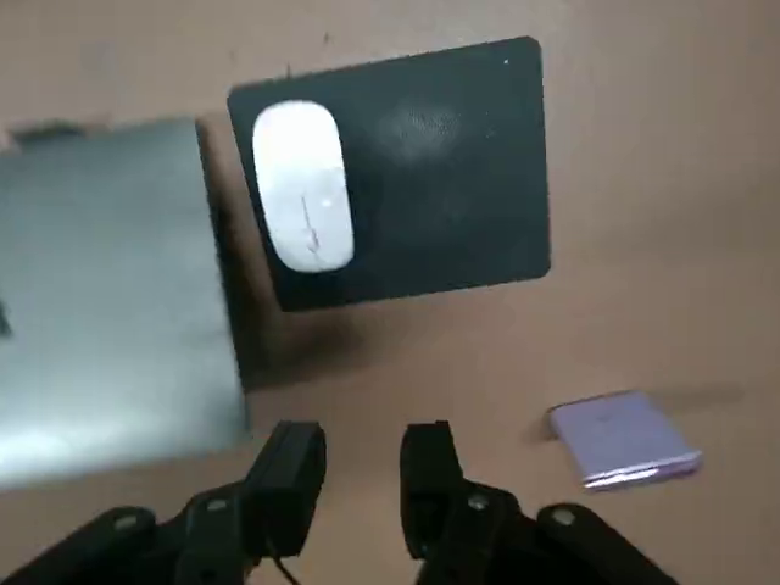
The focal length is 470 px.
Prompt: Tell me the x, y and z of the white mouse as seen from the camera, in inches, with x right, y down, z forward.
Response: (-2.3, -2.5, 12.2)

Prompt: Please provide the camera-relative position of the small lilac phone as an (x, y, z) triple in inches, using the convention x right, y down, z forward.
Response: (6.3, 3.9, 12.8)

